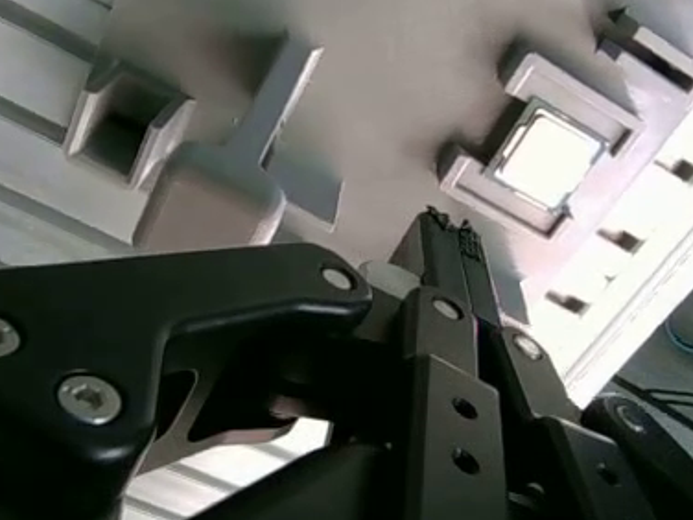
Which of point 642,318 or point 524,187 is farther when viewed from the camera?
point 642,318

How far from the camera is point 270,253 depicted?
11.3 centimetres

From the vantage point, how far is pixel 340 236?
0.329 meters

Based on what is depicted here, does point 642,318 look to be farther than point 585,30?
Yes

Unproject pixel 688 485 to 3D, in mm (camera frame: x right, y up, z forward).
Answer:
(50, -33, 102)

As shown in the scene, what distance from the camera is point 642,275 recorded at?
1.101 ft

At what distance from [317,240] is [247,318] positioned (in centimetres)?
23.3

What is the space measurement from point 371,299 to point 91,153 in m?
0.196

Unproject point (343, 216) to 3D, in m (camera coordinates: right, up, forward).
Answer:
(-0.001, 0.019, 0.324)

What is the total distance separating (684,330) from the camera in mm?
1337

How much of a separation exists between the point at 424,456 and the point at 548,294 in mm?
281

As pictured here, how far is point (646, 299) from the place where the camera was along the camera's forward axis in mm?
342

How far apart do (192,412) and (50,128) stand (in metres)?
0.257

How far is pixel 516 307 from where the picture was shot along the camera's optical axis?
0.309m

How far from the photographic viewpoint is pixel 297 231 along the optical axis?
0.327 meters

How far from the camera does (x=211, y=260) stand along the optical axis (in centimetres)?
10.5

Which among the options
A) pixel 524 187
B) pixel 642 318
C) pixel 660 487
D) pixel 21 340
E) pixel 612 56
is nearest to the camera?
pixel 21 340

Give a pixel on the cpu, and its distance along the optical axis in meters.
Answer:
(552, 155), 0.290 meters
